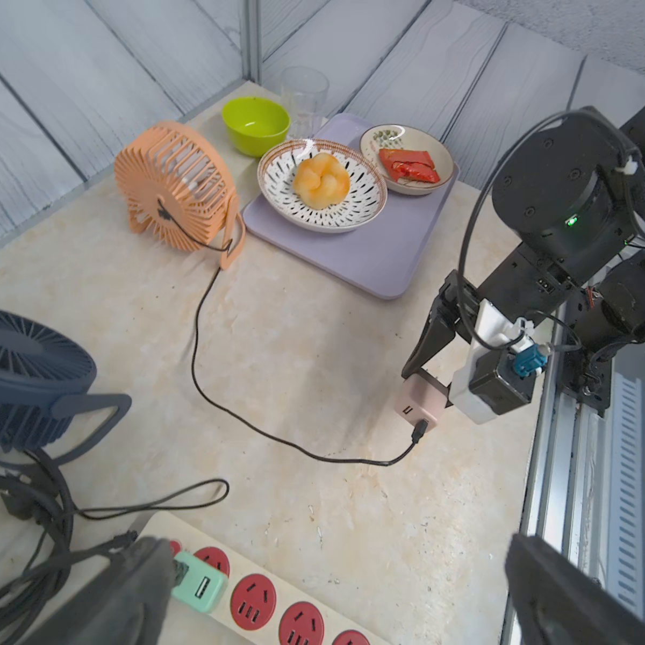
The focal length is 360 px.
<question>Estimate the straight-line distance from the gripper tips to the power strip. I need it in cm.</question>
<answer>25.8 cm</answer>
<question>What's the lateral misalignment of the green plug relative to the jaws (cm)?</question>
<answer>Left by 9.1 cm</answer>
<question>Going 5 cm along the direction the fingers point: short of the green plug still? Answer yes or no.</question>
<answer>Yes</answer>
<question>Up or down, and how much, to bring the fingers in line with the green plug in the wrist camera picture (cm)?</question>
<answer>Down by 17.5 cm</answer>
